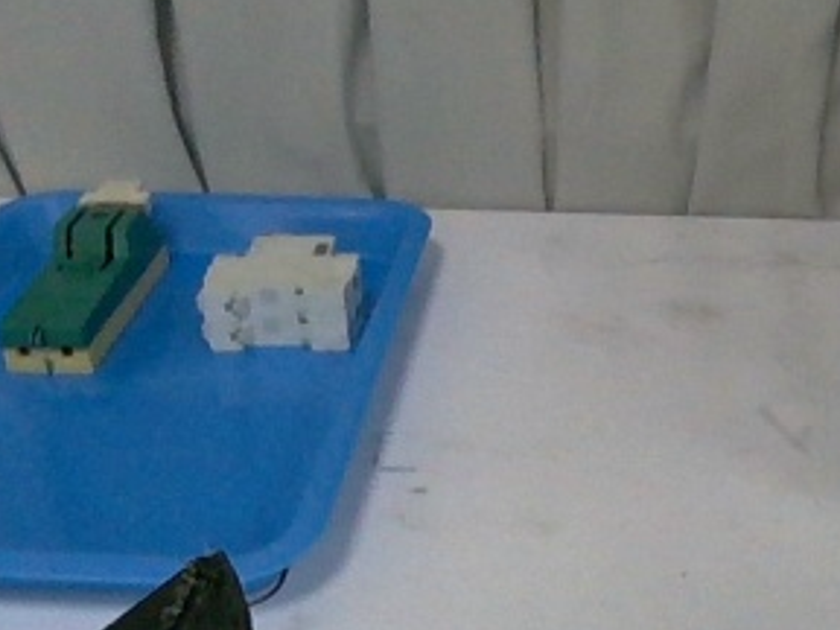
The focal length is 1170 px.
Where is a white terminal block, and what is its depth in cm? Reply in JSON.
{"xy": [281, 298], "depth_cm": 60.4}
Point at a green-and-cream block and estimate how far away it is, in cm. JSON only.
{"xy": [77, 281], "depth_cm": 62.0}
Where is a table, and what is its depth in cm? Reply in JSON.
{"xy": [654, 573], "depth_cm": 48.0}
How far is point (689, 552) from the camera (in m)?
0.491
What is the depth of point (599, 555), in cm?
49.0
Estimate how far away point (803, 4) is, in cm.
66.8
